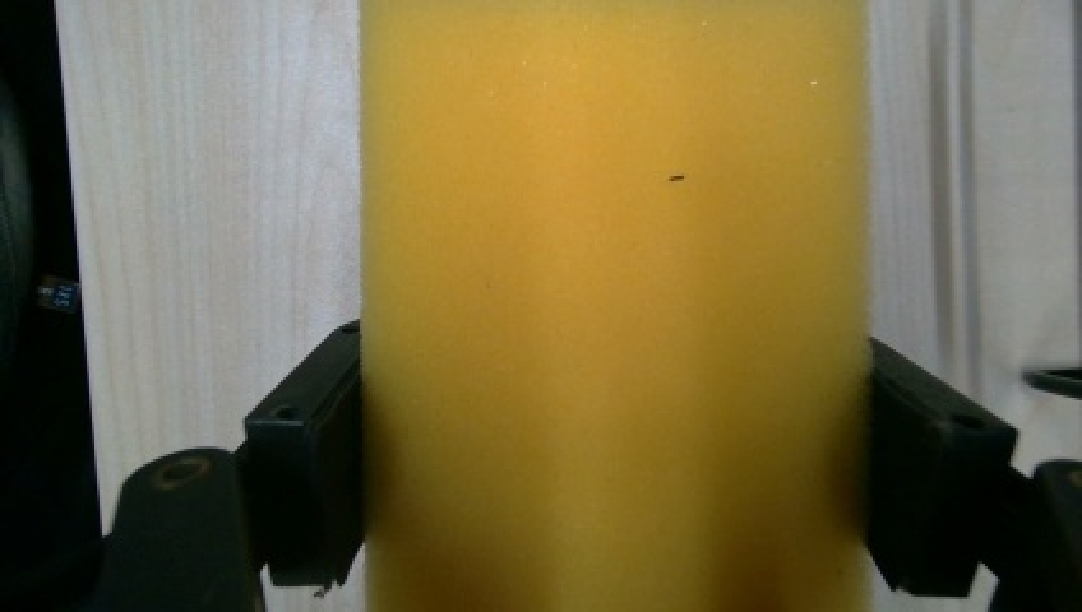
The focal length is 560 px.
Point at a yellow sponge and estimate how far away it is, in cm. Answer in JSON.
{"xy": [613, 307], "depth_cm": 6.1}
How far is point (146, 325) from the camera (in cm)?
14.4
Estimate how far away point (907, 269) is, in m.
0.140
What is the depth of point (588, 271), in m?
0.060
